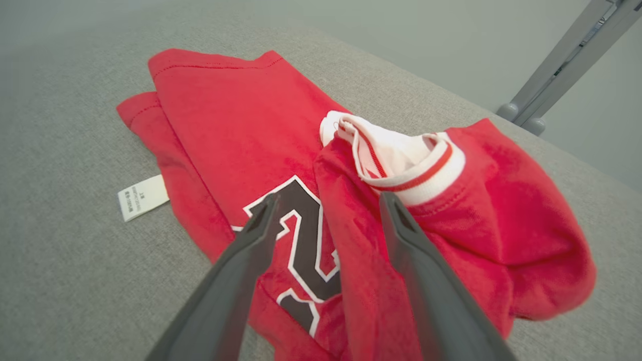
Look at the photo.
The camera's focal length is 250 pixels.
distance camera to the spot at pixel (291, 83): 9 inches.
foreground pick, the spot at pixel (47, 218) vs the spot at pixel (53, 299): The spot at pixel (53, 299).
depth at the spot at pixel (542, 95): 20 inches.
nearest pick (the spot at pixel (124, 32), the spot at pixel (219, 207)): The spot at pixel (219, 207).
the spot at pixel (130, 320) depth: 5 inches.
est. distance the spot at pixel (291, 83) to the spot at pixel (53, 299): 9 inches.
